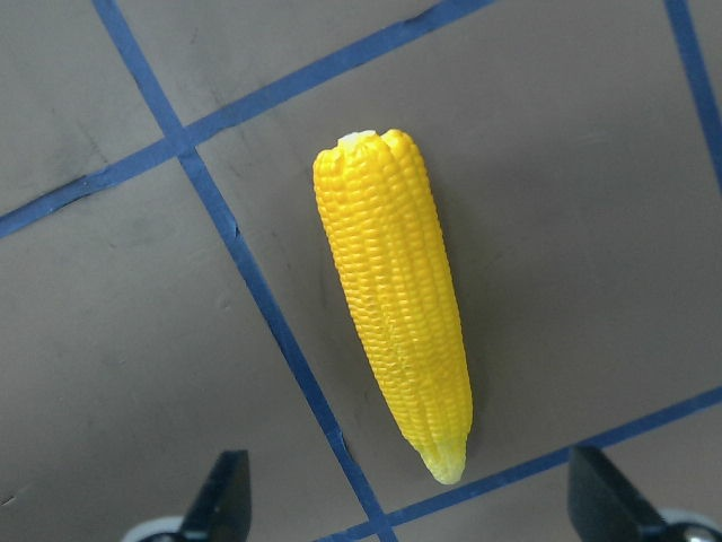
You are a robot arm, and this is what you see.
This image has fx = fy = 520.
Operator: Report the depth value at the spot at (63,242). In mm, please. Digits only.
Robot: 269
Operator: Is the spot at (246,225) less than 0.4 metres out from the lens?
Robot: yes
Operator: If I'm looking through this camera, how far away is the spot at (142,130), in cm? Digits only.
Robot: 25.5
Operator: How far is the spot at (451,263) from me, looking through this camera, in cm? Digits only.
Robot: 27.1
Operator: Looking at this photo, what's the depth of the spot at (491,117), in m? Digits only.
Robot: 0.253
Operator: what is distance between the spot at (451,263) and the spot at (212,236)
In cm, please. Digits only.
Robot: 12.4
